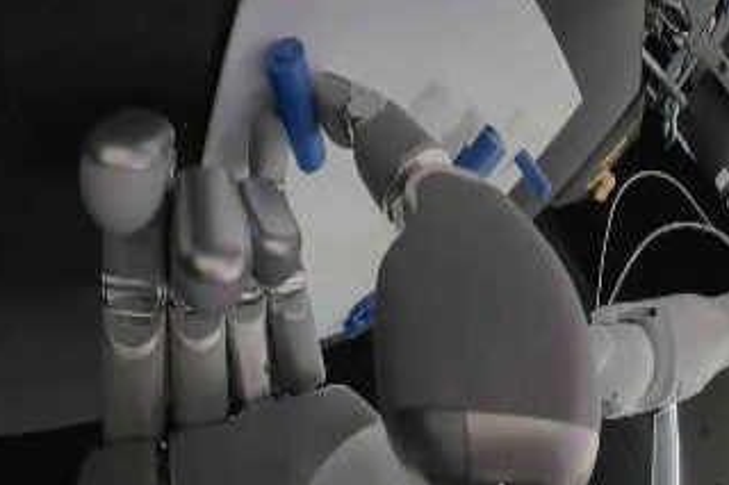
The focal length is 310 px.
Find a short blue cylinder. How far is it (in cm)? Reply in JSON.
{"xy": [285, 64], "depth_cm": 9.9}
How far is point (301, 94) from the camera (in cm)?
11.0
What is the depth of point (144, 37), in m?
0.086
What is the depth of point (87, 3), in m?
0.069
